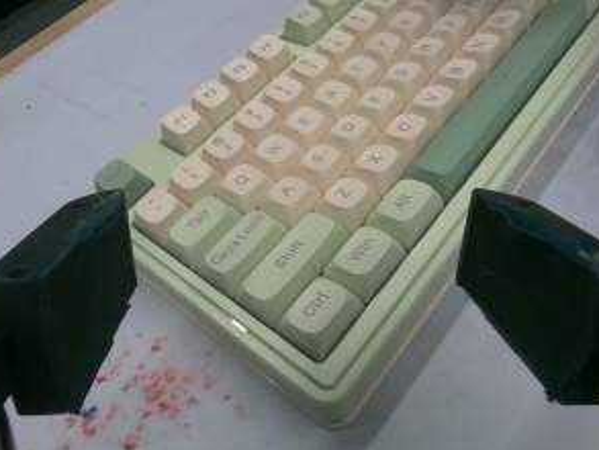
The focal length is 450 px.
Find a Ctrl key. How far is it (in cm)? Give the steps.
Location: (324, 311)
Endpoints: (297, 347), (342, 287)
Span in pixels = √((342 - 297)² + (347 - 287)²) = 75 px
Real span ≈ 2.2 cm
Depth = focal length × real span / span in pixels = 450 × 2.2 / 75 = 13.2 cm
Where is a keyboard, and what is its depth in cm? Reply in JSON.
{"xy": [389, 107], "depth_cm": 17.5}
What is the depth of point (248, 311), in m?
0.144
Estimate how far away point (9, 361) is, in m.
0.071
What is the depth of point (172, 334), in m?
0.174
